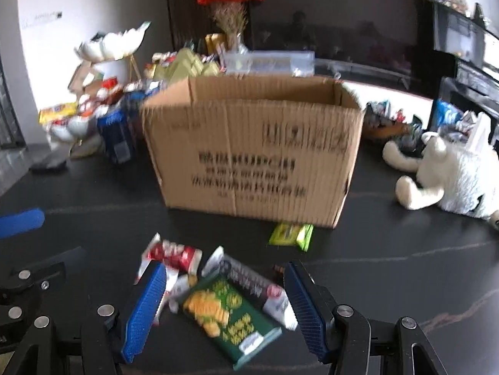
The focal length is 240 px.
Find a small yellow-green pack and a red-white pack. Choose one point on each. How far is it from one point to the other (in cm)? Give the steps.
Small yellow-green pack: pixel (292, 235), depth ≈ 25.8 cm
Red-white pack: pixel (172, 254), depth ≈ 24.5 cm
Gap in the image plane ≈ 13.5 cm
Depth gap = 25.8 - 24.5 = 1.3 cm
Straight-line distance = sqrt(gap in the image plane^2 + depth gap^2) = sqrt(13.5^2 + 1.3^2) = 13.6 cm
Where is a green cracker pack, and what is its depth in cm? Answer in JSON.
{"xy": [229, 313], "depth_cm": 18.9}
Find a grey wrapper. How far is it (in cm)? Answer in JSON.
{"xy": [252, 281], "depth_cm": 21.4}
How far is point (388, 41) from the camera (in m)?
1.026
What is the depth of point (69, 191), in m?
0.398
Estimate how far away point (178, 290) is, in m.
0.218
